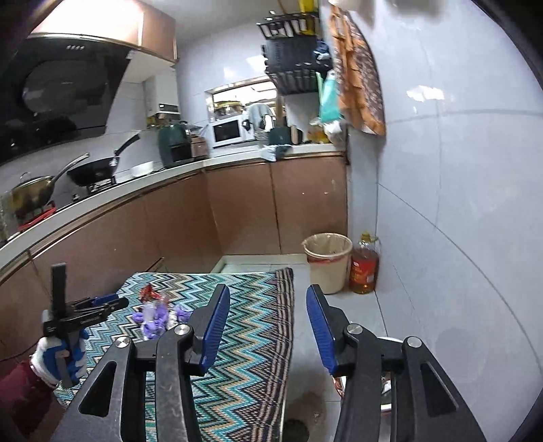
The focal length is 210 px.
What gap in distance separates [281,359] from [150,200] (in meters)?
0.857

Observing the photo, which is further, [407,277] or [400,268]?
[400,268]

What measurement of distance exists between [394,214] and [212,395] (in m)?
0.891

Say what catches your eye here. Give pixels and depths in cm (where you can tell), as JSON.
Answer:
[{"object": "tiled wall", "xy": [458, 204]}, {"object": "beige waste bin", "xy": [328, 262], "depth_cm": 103.0}, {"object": "oil bottle", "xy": [365, 269], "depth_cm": 103.1}]

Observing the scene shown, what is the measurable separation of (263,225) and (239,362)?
3.649 ft

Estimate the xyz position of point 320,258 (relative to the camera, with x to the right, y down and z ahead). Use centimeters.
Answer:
(26.3, 10.9, 103.2)

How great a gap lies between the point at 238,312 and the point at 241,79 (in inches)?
74.72

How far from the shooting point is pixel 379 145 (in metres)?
0.830

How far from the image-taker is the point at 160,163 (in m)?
1.543

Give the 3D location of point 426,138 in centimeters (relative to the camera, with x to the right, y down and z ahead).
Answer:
(44.1, -27.2, 40.9)

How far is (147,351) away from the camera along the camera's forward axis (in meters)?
0.063

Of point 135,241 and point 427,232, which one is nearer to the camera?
point 427,232

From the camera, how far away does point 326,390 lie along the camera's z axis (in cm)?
62.8

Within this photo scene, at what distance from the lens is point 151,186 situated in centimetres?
85.0

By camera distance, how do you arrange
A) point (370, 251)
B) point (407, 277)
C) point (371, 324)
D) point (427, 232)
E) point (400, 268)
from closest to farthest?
point (427, 232), point (407, 277), point (400, 268), point (371, 324), point (370, 251)

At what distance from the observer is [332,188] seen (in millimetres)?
1208

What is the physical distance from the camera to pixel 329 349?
2.80 inches

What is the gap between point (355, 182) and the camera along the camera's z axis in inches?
39.52
